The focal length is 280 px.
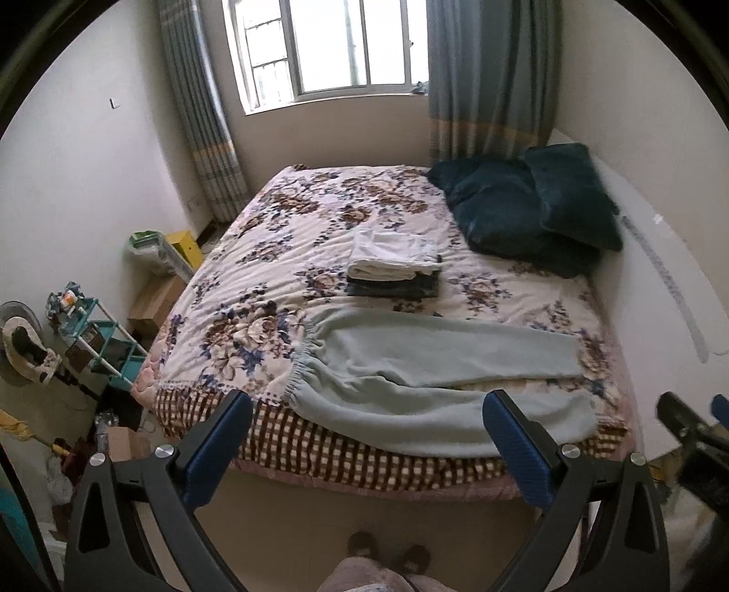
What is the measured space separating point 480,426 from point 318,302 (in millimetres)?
757

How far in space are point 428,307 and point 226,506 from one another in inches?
56.12

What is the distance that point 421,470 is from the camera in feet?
2.263

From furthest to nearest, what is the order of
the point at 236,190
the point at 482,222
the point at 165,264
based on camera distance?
the point at 236,190
the point at 165,264
the point at 482,222

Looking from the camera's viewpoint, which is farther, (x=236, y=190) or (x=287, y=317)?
(x=236, y=190)

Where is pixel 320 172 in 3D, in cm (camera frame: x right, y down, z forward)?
(-35.8, -107.2, 197.0)

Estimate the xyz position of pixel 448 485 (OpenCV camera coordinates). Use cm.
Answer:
(24.7, 52.4, 68.3)

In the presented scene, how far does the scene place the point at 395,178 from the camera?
1799 mm

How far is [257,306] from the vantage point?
1110 mm

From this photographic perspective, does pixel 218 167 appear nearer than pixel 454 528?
No

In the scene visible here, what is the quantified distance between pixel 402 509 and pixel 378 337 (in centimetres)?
86.6

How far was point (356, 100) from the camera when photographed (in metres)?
1.739

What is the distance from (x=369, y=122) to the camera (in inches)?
73.85

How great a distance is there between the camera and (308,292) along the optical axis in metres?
1.144

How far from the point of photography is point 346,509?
3.536ft

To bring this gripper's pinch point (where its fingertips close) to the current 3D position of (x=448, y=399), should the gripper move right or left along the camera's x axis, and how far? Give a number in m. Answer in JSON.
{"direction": "right", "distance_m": 0.259}

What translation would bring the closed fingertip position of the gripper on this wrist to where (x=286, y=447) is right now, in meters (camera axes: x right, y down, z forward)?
(-0.230, 0.369, 0.588)

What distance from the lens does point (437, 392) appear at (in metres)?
0.824

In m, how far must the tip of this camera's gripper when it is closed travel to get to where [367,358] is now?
0.814

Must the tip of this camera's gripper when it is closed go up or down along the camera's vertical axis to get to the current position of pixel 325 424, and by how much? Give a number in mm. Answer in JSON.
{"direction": "down", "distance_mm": 295}

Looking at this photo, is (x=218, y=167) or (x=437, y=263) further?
(x=218, y=167)

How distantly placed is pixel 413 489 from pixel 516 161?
201.6cm

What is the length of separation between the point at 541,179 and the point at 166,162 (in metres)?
2.952

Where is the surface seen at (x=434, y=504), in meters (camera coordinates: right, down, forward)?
(0.332, 0.936, 1.069)

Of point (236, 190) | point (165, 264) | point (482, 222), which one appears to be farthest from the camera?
point (236, 190)

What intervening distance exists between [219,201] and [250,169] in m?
0.488

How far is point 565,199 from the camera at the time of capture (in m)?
0.959
